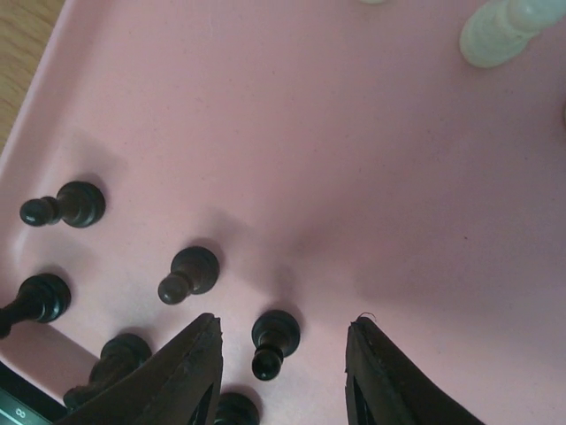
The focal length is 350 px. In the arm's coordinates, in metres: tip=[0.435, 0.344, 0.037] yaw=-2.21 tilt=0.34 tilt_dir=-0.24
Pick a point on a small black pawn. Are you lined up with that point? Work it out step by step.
Small black pawn: pixel (80, 204)
Where the gripper would land: (294, 310)
Gap right in the image ≈ -0.069 m
Gap up in the image ≈ 0.034 m
Image right, in the arm's axes = (cos(yaw), sin(yaw)) = (cos(-2.21), sin(-2.21)) = (-0.597, -0.803)
Image up, in the arm's axes = (-sin(yaw), cos(yaw)) = (0.803, -0.597)
Move = gap right × image right + gap up × image up = -0.069 × (-0.597, -0.803) + 0.034 × (0.803, -0.597) = (0.068, 0.035) m
Goal = tip + move = (0.435, 0.344) + (0.068, 0.035) = (0.503, 0.379) m
Distance to move = √(0.068² + 0.035²) = 0.076 m
Lined up (within 0.02 m)? 0.076 ≥ 0.02, so no
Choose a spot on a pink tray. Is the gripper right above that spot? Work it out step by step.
Pink tray: pixel (321, 139)
Where the gripper would land: (294, 310)
Gap right in the image ≈ 0.007 m
Gap up in the image ≈ 0.054 m
Image right, in the arm's axes = (cos(yaw), sin(yaw)) = (cos(-2.21), sin(-2.21)) = (-0.597, -0.803)
Image up, in the arm's axes = (-sin(yaw), cos(yaw)) = (0.803, -0.597)
Move = gap right × image right + gap up × image up = 0.007 × (-0.597, -0.803) + 0.054 × (0.803, -0.597) = (0.039, -0.038) m
Goal = tip + move = (0.435, 0.344) + (0.039, -0.038) = (0.474, 0.306) m
Distance to move = √(0.039² + (-0.038)²) = 0.054 m
Lined up (within 0.02 m)? 0.054 ≥ 0.02, so no
